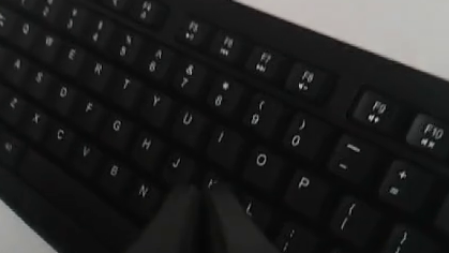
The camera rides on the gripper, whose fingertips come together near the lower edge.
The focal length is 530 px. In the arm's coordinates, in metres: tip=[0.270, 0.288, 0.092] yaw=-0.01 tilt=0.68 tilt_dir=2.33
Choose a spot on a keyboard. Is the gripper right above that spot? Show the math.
Keyboard: at (113, 85)
Spot straight below the gripper: (307, 219)
Offset right in the image ≈ -0.095 m
Offset up in the image ≈ 0.055 m
Image right, in the arm's axes = (cos(yaw), sin(yaw)) = (cos(-0.01), sin(-0.01)) = (1.000, -0.010)
Image up, in the arm's axes = (-sin(yaw), cos(yaw)) = (0.010, 1.000)
Move = offset right × image right + offset up × image up = -0.095 × (1.000, -0.010) + 0.055 × (0.010, 1.000) = (-0.094, 0.056) m
Target = tip + move = (0.270, 0.288) + (-0.094, 0.056) = (0.176, 0.344) m
Distance to move = √((-0.094)² + 0.056²) = 0.109 m
Lined up (within 0.02 m)? 0.109 ≥ 0.02, so no
